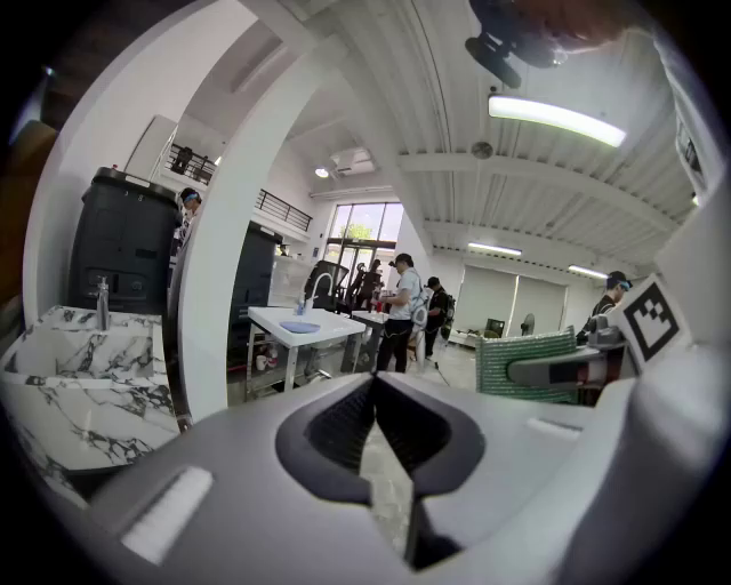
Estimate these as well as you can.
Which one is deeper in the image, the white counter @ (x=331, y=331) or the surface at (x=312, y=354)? The surface at (x=312, y=354), by depth.
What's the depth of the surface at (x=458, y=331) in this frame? Somewhere near 4.85 m.
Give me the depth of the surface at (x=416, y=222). That's 3.33 m.
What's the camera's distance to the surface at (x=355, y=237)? Approximately 6.34 m.
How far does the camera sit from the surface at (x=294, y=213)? Looks like 6.10 m.
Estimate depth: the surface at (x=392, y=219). The surface at (x=392, y=219) sits about 5.82 m away.
